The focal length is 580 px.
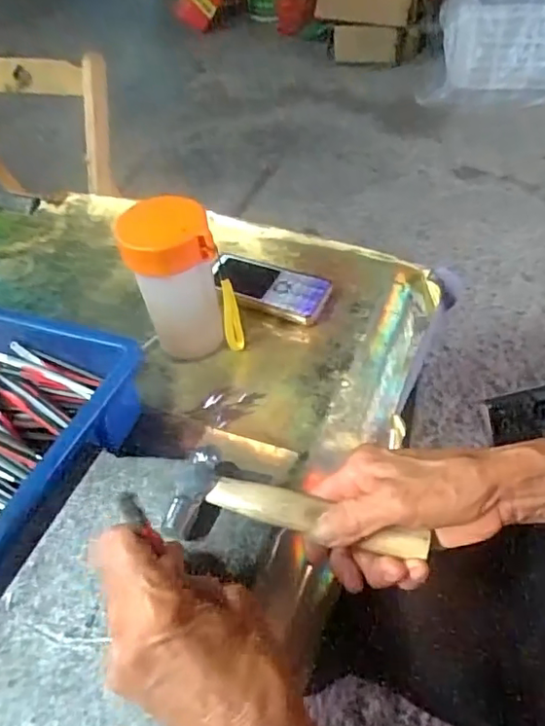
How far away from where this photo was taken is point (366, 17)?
2.09m

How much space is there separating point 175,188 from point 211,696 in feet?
5.82

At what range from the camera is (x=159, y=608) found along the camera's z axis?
22.8 cm

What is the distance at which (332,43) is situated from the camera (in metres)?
2.10

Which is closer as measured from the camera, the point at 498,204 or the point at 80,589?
the point at 80,589

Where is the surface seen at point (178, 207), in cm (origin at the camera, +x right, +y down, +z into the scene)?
(-7.2, -11.9, 44.6)

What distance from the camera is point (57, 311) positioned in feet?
1.91

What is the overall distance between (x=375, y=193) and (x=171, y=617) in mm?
1599

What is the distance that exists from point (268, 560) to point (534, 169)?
1.69 m

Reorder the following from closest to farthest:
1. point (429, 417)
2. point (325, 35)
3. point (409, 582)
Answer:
1. point (409, 582)
2. point (429, 417)
3. point (325, 35)

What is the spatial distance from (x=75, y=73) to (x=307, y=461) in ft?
3.00

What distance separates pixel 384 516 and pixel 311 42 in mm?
2198

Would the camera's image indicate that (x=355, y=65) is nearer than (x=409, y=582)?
No

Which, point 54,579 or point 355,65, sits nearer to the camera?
point 54,579

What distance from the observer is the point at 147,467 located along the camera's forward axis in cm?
38.3

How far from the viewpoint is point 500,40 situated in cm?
198.6

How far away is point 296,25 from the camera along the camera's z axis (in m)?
2.34

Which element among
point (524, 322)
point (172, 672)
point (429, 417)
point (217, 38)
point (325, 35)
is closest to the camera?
point (172, 672)

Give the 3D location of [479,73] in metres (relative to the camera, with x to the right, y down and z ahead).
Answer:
(0.710, -0.994, 1.999)

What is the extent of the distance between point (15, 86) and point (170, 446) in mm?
931

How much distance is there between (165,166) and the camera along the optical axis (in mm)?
1755

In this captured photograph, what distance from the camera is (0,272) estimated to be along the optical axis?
2.086ft

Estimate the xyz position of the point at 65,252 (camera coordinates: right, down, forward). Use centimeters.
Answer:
(-22.9, -12.2, 64.5)
